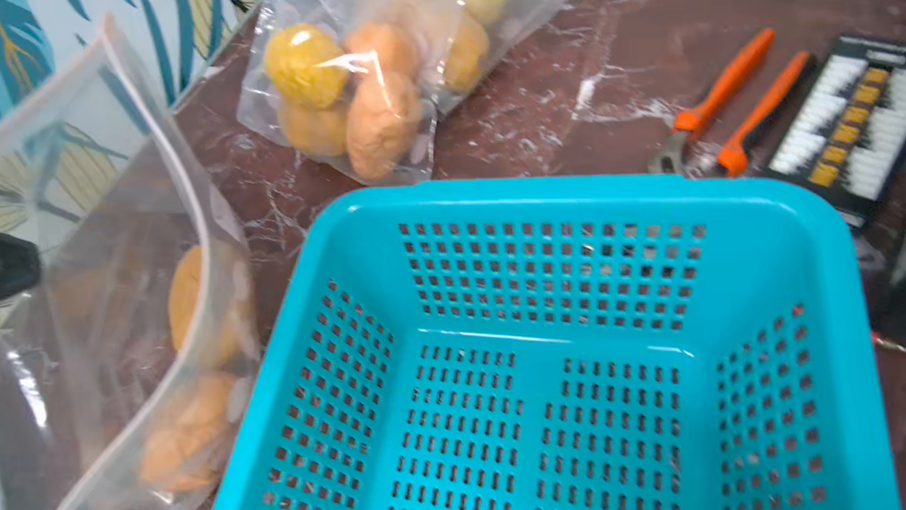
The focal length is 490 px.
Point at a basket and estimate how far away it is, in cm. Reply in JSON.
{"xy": [567, 399], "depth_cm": 31.0}
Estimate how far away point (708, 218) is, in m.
0.235
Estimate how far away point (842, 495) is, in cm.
17.2
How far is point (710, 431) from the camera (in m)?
0.276
